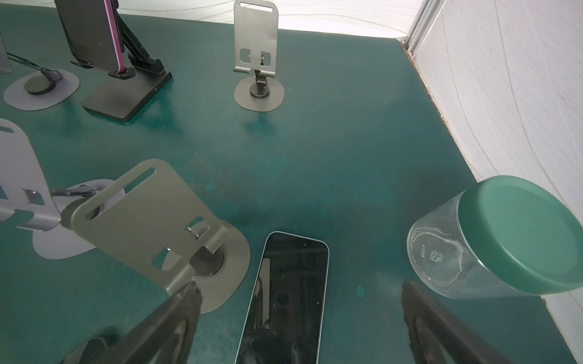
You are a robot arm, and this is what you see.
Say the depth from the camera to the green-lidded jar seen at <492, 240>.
14.6 centimetres
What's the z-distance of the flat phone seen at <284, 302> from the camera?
20.4 centimetres
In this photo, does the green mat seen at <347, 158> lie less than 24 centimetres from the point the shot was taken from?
No
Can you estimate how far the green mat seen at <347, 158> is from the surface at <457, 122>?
28.6 centimetres
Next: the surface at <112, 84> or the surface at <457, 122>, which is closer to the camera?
The surface at <112, 84>
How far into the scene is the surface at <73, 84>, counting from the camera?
31.8 centimetres
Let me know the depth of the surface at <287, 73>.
39.2 centimetres
